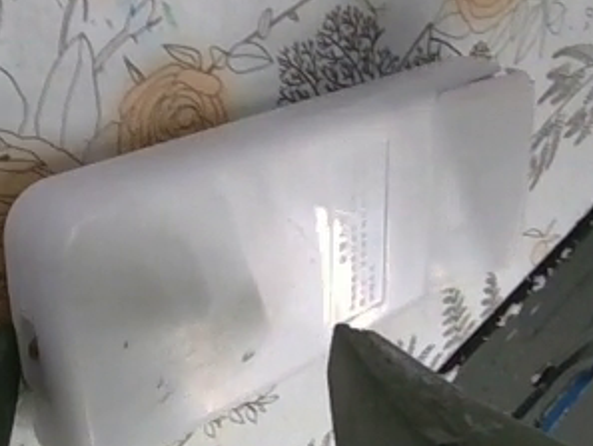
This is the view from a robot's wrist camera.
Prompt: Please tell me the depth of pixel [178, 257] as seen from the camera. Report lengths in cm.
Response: 14.5 cm.

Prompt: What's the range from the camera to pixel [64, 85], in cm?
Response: 14.4 cm.

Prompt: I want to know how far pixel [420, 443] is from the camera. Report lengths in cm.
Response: 9.4 cm.

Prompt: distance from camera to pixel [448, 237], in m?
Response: 0.204 m.

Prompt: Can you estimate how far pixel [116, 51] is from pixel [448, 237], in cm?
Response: 9.2 cm.

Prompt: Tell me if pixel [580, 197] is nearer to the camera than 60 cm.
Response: Yep.

